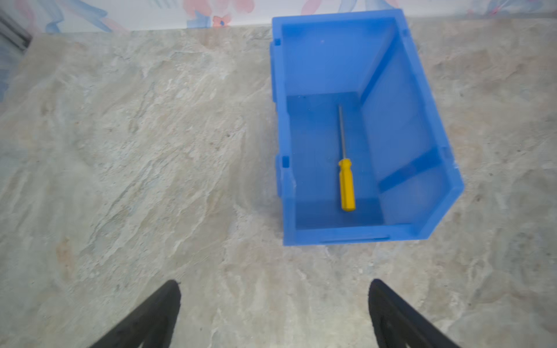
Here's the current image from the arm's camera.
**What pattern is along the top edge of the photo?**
It has pink and blue floral-looking shapes on a pale background.

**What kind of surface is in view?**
It is a beige and grey surface that looks like marble or stone.

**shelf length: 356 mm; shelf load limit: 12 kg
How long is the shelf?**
356 mm

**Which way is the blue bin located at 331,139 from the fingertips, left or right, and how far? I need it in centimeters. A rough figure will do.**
9 centimetres right

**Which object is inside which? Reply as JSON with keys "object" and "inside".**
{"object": "screwdriver", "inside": "blue bin"}

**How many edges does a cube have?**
12 edges

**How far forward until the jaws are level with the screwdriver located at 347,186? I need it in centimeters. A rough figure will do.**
Roughly 17 centimetres

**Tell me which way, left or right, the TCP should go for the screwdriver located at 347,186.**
Right

